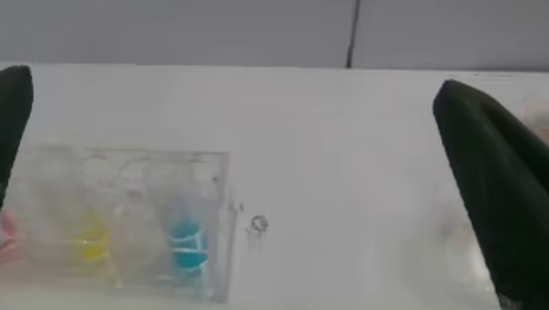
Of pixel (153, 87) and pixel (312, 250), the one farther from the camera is pixel (153, 87).
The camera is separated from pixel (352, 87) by 54.3 cm.
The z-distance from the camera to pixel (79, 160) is 46.8 cm.
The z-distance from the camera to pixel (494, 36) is 53.1 cm.
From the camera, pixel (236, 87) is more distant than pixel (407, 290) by 12.7 cm.
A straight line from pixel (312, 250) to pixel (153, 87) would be 23.2 cm long.
